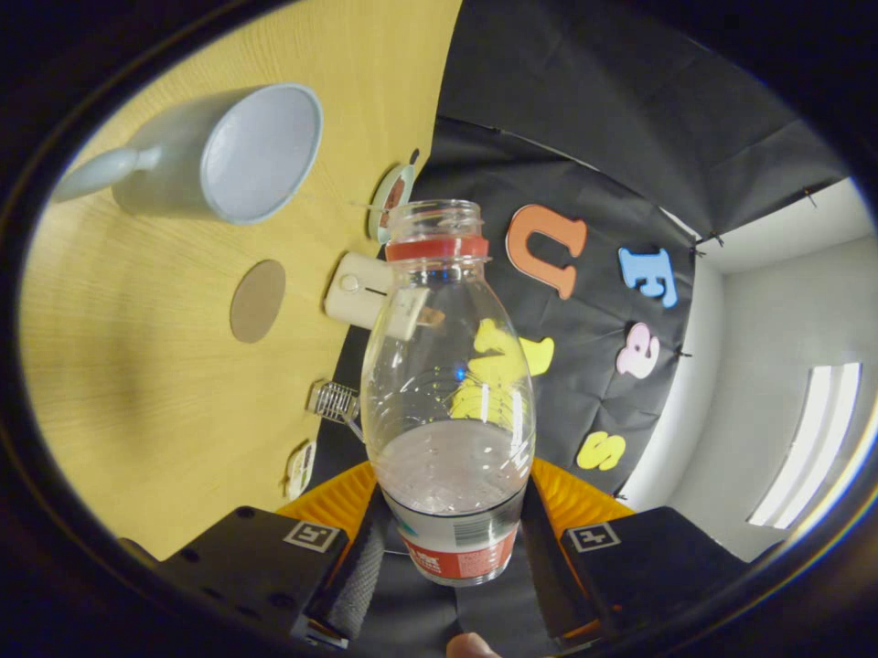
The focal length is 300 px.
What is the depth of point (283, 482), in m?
0.476
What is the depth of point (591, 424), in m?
1.082
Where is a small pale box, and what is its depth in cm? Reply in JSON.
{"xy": [356, 289], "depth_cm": 46.0}
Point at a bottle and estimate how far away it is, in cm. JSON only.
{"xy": [446, 393], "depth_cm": 8.6}
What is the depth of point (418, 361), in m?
0.087
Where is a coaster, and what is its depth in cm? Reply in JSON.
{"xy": [258, 302], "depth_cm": 27.4}
